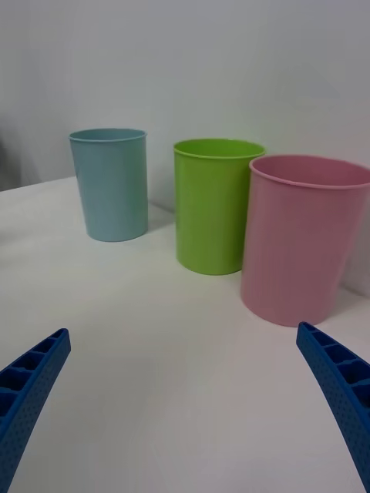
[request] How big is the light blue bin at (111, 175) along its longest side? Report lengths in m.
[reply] 0.257
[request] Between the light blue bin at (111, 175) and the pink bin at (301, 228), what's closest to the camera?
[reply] pink bin
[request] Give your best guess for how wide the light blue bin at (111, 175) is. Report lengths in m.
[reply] 0.144
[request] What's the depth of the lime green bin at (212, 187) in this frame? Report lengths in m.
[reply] 0.486
